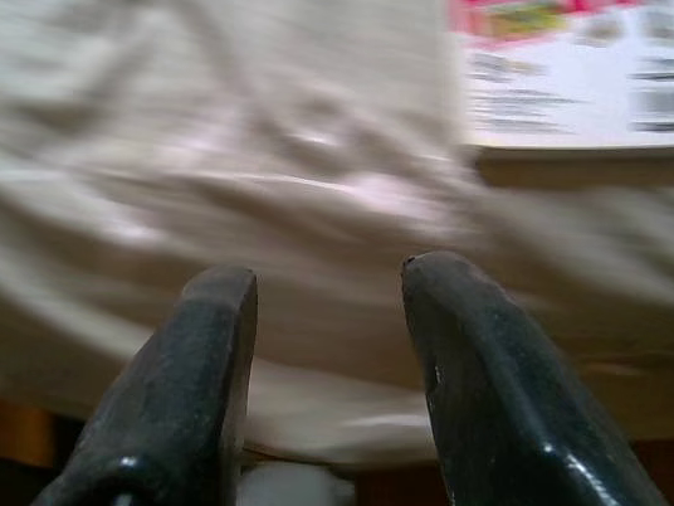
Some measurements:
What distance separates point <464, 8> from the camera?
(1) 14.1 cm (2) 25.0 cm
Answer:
(2) 25.0 cm
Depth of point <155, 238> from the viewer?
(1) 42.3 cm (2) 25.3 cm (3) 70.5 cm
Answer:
(2) 25.3 cm
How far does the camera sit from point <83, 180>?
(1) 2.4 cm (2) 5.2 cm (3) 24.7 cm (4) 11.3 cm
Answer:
(3) 24.7 cm
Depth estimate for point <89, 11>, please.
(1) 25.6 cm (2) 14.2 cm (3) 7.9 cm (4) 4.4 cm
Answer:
(1) 25.6 cm
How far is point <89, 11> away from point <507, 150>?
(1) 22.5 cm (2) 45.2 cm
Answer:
(1) 22.5 cm
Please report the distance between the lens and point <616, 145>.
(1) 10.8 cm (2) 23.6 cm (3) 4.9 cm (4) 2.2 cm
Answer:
(2) 23.6 cm
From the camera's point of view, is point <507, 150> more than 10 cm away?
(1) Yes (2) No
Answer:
(1) Yes
